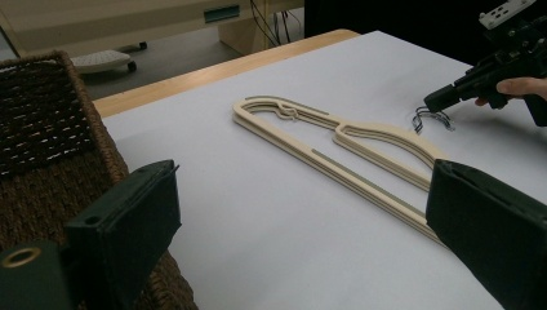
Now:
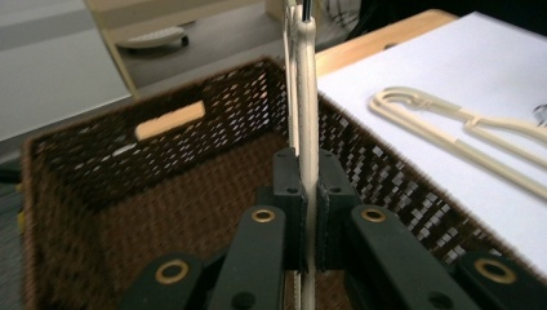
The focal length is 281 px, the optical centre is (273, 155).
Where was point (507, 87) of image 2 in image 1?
[389, 95]
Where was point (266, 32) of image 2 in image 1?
[215, 59]
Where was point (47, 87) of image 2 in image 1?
out of view
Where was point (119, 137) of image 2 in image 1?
out of view
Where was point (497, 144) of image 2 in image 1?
[360, 153]
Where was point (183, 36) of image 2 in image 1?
[130, 62]
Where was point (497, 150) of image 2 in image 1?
[359, 160]
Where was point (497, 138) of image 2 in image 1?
[362, 148]
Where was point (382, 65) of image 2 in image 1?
[265, 76]
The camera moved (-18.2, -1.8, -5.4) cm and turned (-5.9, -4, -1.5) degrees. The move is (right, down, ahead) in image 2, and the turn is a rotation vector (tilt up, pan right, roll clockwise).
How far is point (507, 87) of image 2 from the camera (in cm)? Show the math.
Same point in image 1: (389, 95)
Lens distortion: small
Without the rotation = (389, 95) rotated by (5.9, 4, 1.5) degrees = (418, 65)
Disparity in x = 418 - 507 = -89 px
Pixels from centre = 418 - 273 = 145 px
Depth = (focal length · move right - pixels from centre · move ahead) / disparity = (281 · (-18.2) - 145 · (-5.4)) / (-89) = (-5114.2 - (-783)) / (-89) = -4331.2 / (-89) = 48.7 cm
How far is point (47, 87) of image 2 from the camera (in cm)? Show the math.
Same point in image 1: out of view, so can't triangulate
Depth by eye ≈ 113.3 cm
